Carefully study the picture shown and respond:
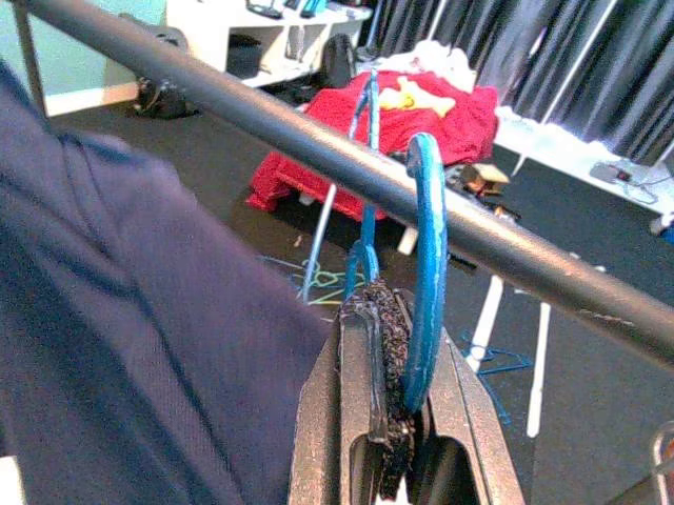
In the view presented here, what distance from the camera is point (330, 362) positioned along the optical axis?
0.08m

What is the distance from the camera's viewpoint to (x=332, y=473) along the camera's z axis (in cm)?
6.4

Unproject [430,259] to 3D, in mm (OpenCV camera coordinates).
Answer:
(15, 2, 68)

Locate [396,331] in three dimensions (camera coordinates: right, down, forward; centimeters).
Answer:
(1.2, 1.7, 8.8)

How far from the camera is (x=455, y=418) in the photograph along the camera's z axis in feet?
0.23

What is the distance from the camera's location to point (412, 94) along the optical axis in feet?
4.41

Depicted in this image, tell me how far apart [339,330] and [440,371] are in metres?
0.02

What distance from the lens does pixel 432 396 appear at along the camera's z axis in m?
0.07

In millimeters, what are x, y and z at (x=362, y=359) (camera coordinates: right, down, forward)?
(5, 20, 79)

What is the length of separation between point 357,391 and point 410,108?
1329 millimetres

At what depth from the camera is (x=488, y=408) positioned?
0.08 meters

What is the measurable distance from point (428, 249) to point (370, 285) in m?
0.05

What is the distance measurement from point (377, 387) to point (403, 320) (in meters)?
0.02

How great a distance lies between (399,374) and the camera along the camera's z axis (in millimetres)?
79

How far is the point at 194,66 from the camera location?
0.17 m

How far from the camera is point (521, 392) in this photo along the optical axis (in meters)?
1.15

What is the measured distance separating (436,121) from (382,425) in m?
1.29
